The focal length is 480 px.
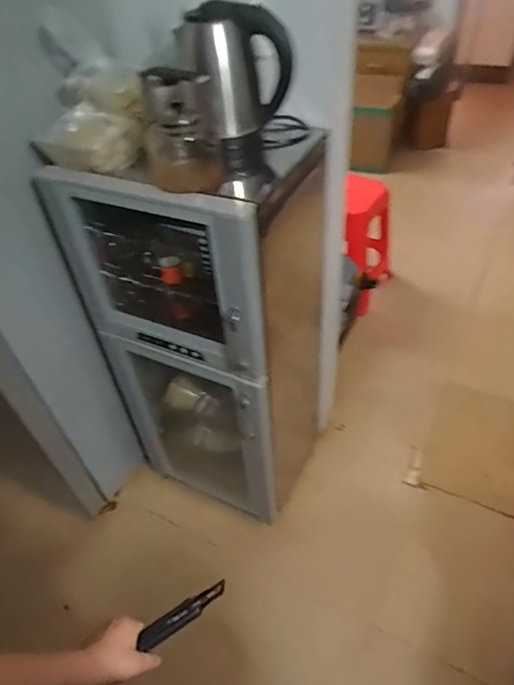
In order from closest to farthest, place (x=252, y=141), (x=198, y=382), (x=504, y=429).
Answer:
(x=252, y=141), (x=198, y=382), (x=504, y=429)

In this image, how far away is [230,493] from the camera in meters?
1.590

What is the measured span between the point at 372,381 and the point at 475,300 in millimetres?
674

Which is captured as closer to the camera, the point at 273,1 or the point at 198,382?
the point at 273,1

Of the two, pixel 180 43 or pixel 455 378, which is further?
pixel 455 378

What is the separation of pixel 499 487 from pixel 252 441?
3.515 ft

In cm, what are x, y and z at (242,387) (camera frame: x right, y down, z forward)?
(-3.4, 11.0, 116.8)

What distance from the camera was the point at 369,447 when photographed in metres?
1.743

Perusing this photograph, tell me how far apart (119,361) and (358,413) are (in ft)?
3.621

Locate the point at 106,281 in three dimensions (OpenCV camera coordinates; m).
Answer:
(-0.386, -0.156, 1.239)

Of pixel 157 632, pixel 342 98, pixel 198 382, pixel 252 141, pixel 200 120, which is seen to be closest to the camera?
pixel 157 632

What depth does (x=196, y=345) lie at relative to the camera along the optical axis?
1.077 meters

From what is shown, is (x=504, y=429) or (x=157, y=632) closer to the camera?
(x=157, y=632)

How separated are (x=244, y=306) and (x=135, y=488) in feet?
3.596

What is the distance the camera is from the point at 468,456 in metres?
1.840

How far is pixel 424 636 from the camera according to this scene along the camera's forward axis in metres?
1.311

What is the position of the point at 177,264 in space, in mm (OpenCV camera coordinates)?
(-198, -194, 1205)

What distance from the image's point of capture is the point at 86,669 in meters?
0.549

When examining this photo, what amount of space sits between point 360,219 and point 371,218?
7.3cm

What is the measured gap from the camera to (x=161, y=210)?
87.5 centimetres

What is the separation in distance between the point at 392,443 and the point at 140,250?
1.263m

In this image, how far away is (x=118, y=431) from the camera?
1632 mm

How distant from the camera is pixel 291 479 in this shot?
1672 millimetres
